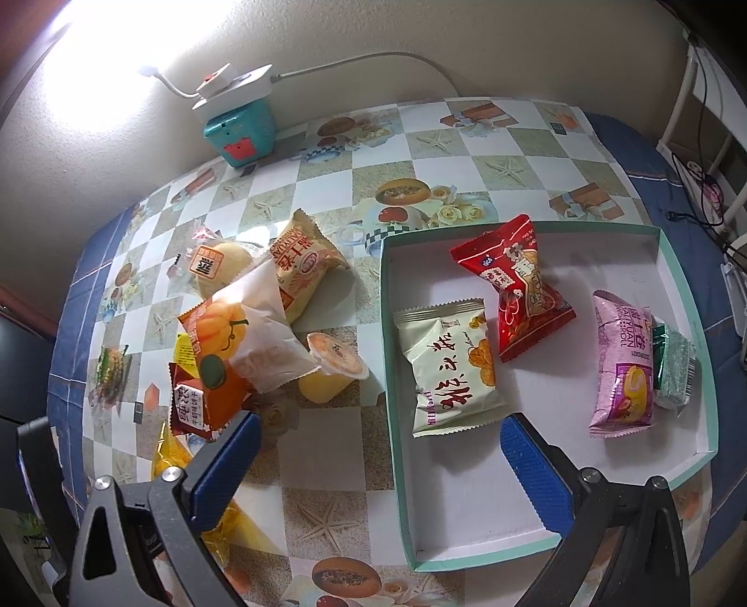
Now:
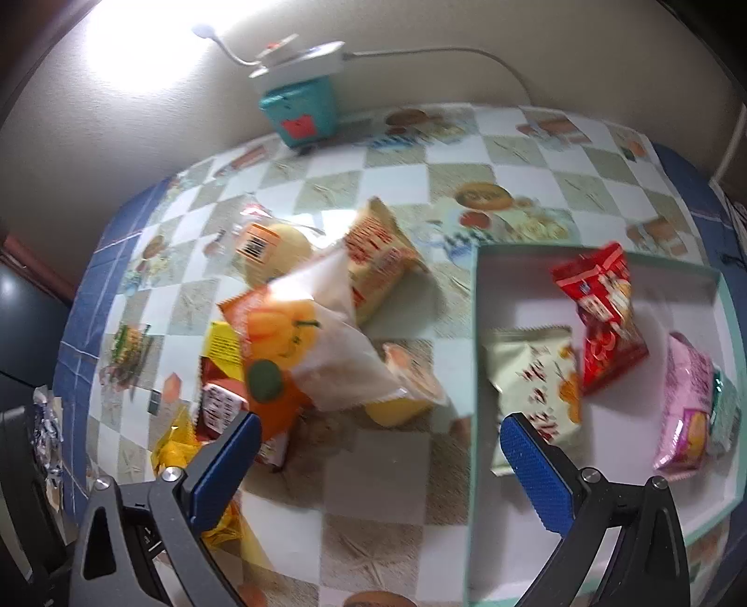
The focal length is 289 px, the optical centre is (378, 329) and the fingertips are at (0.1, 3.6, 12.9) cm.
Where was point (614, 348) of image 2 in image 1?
[522, 313]
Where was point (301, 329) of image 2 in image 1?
[234, 327]
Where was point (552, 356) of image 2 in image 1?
[462, 327]
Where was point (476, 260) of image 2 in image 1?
[382, 251]
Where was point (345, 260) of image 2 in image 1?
[272, 267]
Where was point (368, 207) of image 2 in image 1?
[292, 219]
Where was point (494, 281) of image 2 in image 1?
[406, 268]
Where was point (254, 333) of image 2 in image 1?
[201, 335]
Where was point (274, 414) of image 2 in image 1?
[225, 399]
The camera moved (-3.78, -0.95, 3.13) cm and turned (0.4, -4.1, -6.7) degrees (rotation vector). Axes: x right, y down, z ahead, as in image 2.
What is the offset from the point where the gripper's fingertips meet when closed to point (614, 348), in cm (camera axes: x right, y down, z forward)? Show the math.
Match in image 1: (522, 313)
Lens distortion: too large to triangulate
Depth by eye ≈ 12.9 cm
Right of the camera ≈ 14.1 cm
Down from the camera ≈ 1.2 cm
Offset = (right, down, depth) - fingertips = (14.1, 1.2, 12.9) - (0.1, 3.6, 12.9) = (14.0, -2.4, 0.0) cm
Between the fingers? no
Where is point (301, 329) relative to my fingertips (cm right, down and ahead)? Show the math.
Match in image 1: (234, 327)
Lens distortion: too large to triangulate
Depth by eye ≈ 13.1 cm
Right of the camera = (x - centre x) × depth / focal length = (301 - 378) × 13.1 / 289 = -3.5 cm
Down from the camera = (y - centre y) × depth / focal length = (329 - 329) × 13.1 / 289 = 0.0 cm
Offset = (right, down, depth) - fingertips = (-3.5, 0.0, 13.1) - (0.1, 3.6, 12.9) = (-3.6, -3.6, 0.2) cm
Between the fingers? no
